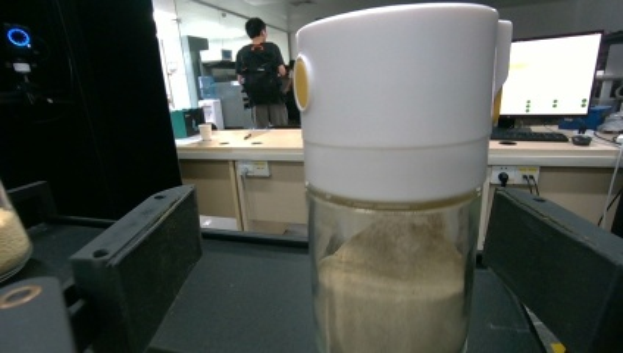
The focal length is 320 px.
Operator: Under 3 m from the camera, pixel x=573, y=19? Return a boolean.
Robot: false
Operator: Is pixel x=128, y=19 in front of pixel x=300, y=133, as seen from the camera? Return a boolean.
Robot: true
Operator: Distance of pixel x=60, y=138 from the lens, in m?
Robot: Somewhere near 1.21 m.
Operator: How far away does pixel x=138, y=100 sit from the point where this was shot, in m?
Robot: About 1.16 m from the camera.
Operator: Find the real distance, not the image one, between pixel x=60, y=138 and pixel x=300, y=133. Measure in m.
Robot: Roughly 1.15 m.
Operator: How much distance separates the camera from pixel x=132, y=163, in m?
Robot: 1.25 m or so.
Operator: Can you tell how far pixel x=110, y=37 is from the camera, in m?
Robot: Pixel x=110, y=37 sits about 1.12 m away.
